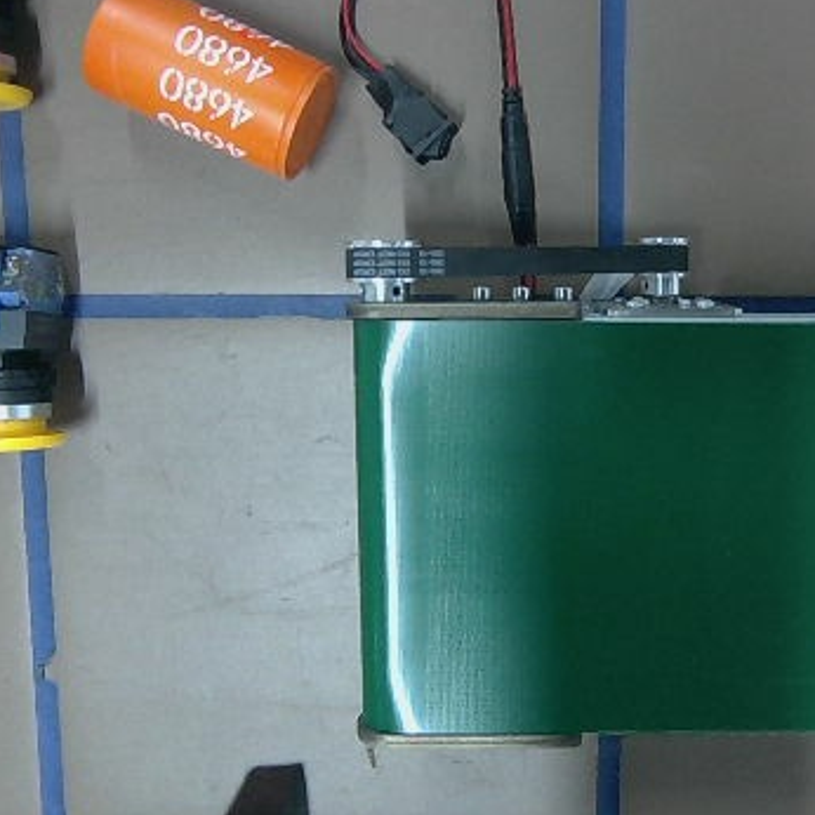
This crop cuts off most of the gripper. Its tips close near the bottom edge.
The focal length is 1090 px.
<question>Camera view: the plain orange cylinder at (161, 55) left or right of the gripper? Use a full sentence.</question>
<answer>From the hand's current position, the plain orange cylinder at (161, 55) is to the left.</answer>
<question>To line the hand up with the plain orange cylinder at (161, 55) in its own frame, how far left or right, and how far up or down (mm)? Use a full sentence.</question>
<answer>To center the plain orange cylinder at (161, 55) on the tool axis, the gripper moves 151 mm left and 149 mm up.</answer>
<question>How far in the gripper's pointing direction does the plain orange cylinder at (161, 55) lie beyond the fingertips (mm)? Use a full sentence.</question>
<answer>The forward offset of the plain orange cylinder at (161, 55) from the gripper's fingertips along the tool axis is 243 mm.</answer>
